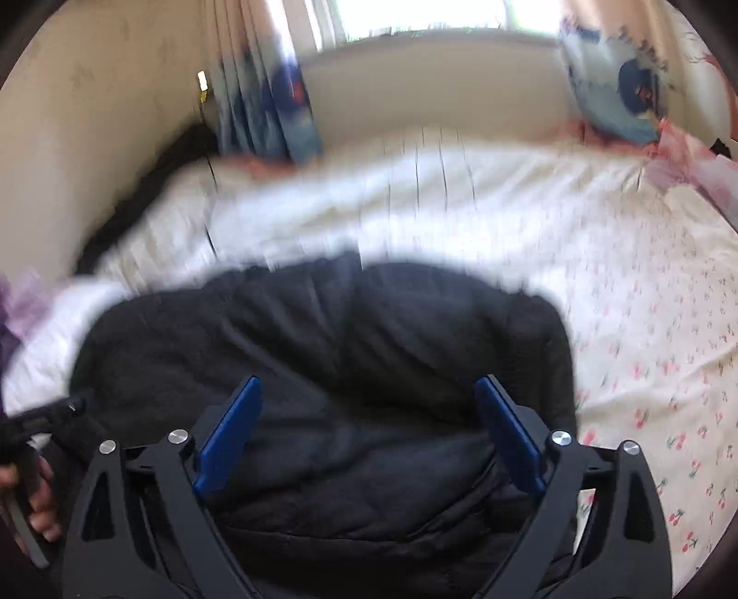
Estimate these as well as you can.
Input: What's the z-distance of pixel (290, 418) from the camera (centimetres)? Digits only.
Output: 13.8
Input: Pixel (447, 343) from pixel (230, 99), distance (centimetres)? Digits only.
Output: 102.1
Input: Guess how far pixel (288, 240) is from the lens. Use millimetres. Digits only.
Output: 529
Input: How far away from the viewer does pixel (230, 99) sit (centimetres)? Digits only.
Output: 68.6
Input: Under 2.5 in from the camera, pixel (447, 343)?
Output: No.
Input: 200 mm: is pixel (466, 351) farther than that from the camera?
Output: No.
